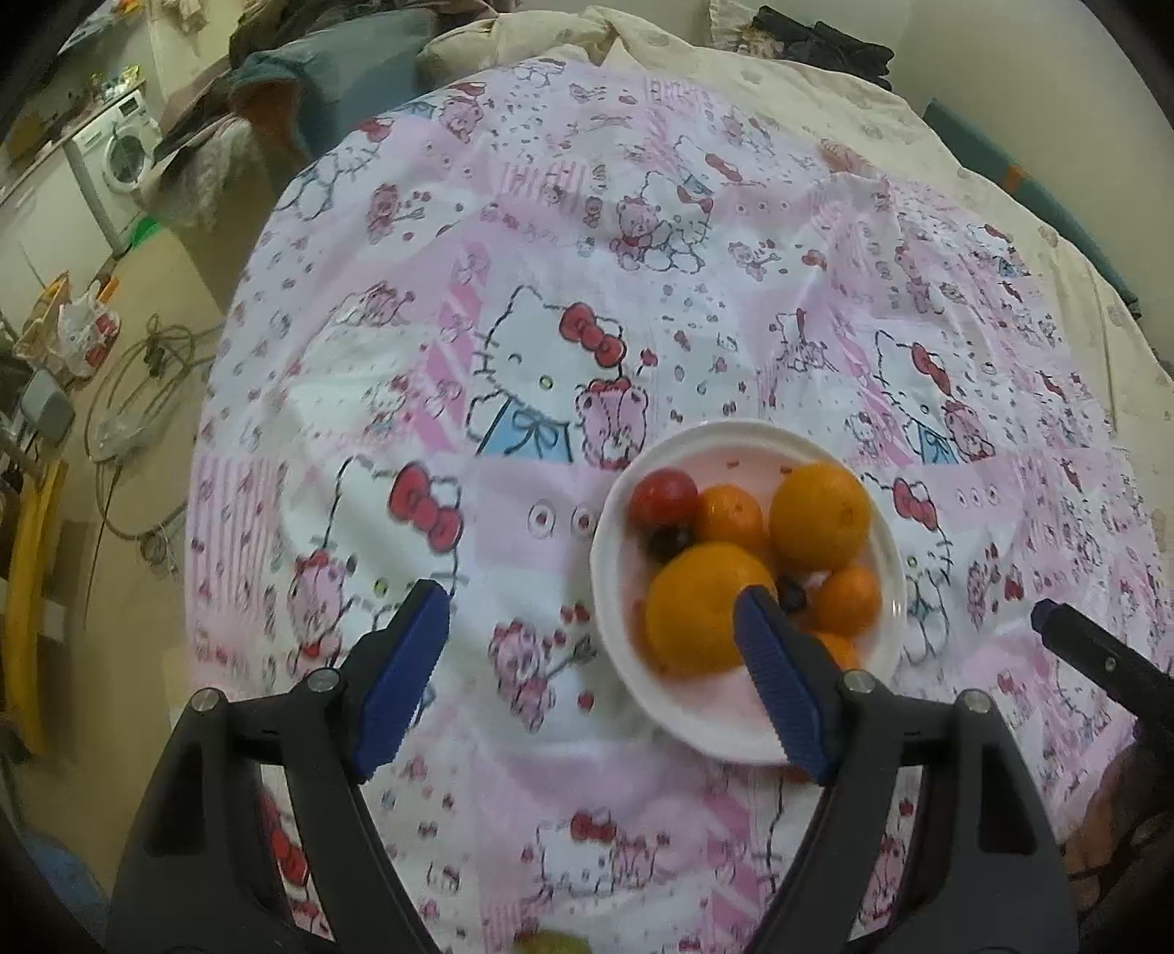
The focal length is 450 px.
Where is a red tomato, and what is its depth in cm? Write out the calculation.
Location: (666, 494)
Edge pixels: (631, 497), (698, 497)
Apparent span = 698 - 631 = 67 px
Actual span ≈ 3.5 cm
Depth = focal length · actual span / apparent span = 450 · 3.5 / 67 = 23.5 cm
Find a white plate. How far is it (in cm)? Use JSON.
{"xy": [715, 713], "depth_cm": 19.9}
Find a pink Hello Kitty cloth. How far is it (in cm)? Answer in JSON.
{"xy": [544, 266], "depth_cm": 31.1}
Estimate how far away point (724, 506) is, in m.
0.23
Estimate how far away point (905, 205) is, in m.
0.48
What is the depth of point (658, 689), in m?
0.19
